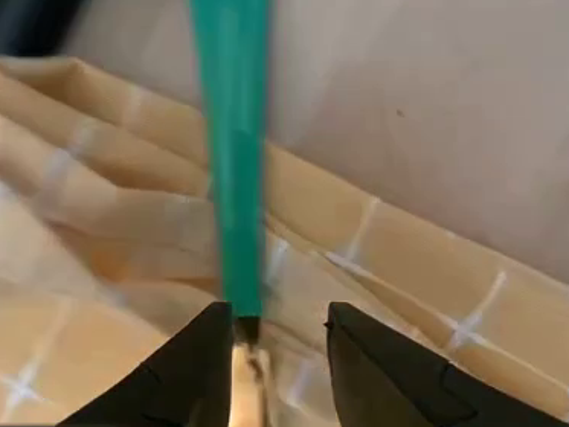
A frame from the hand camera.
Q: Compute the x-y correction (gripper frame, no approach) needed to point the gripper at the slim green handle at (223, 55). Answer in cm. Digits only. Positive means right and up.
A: -1.5, 5.6
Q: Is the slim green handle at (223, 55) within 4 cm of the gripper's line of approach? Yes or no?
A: no
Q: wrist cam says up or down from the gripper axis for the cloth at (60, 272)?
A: up
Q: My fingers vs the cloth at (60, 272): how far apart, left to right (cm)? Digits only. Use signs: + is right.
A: -5.1
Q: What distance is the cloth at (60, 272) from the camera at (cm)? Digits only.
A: 11.1
